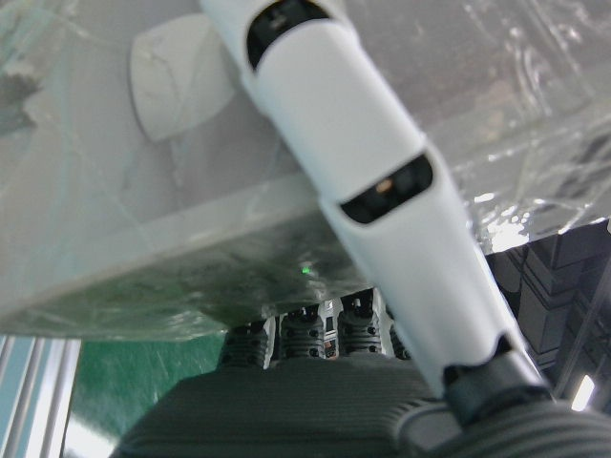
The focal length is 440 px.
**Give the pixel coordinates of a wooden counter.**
I'd need a view that shows the wooden counter, and this one doesn't.

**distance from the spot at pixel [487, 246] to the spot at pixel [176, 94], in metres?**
0.096 m.

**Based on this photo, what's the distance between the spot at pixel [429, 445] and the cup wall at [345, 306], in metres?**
This photo doesn't show any cup wall.

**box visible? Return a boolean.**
True

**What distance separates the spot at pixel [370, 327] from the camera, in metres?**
0.173 m.

